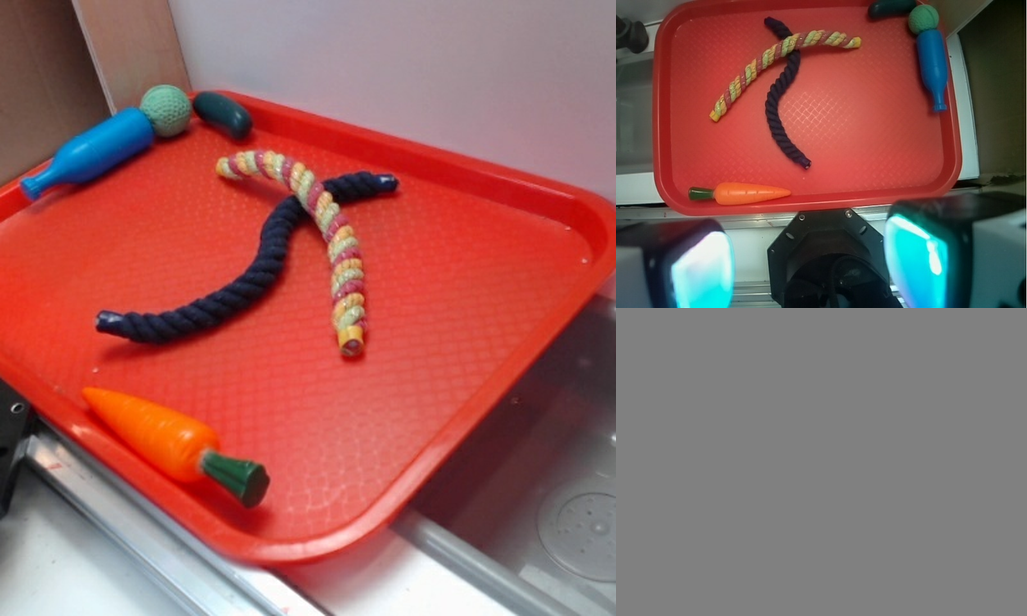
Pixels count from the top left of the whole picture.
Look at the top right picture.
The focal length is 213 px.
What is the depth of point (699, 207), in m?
0.277
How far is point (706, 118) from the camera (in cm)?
29.5
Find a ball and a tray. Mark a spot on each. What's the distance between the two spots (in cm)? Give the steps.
Ball: pixel (923, 18), depth ≈ 26.9 cm
Tray: pixel (873, 154), depth ≈ 29.5 cm
Difference across the image ≈ 19.7 cm
Depth difference = 29.5 - 26.9 = 2.6 cm
Total distance = √(difference across the image² + depth difference²) = √(19.7² + 2.6²) = 19.9 cm
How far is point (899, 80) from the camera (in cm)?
30.0
